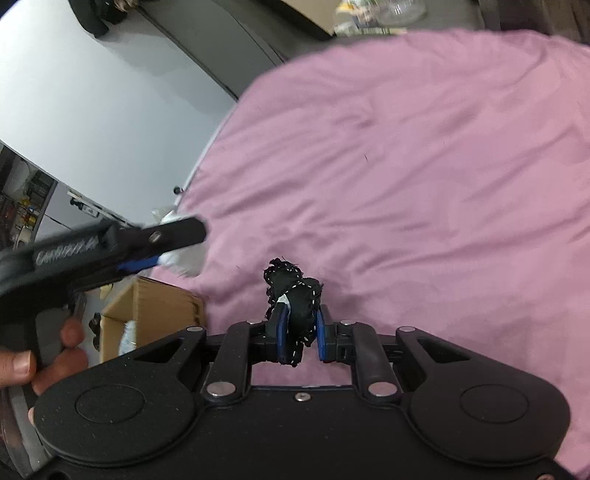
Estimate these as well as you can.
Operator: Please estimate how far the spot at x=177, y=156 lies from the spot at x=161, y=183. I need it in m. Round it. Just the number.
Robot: 0.17
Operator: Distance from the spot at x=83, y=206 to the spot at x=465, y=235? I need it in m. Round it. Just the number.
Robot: 1.70
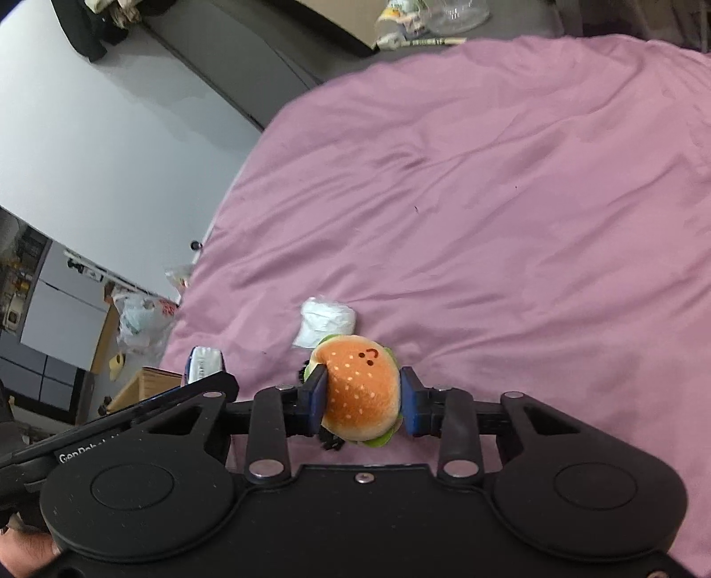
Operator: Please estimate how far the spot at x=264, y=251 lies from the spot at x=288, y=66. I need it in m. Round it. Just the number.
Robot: 1.04
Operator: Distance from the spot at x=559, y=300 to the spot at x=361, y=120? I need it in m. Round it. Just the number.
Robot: 0.30
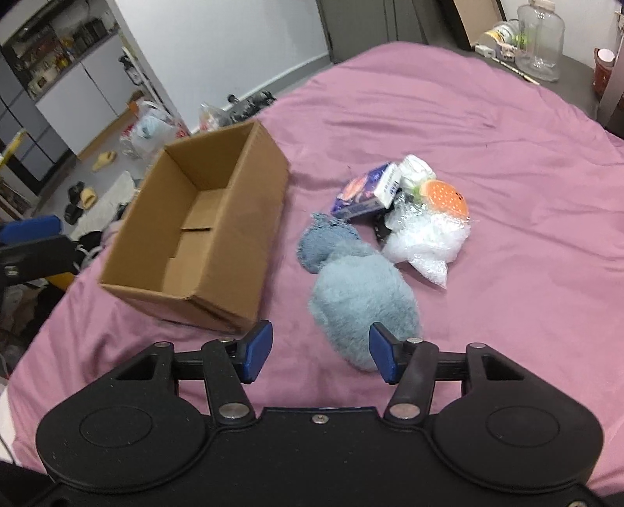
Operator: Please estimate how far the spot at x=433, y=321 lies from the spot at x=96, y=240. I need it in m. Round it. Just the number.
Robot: 1.30
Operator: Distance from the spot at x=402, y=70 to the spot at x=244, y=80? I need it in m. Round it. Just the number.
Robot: 1.09
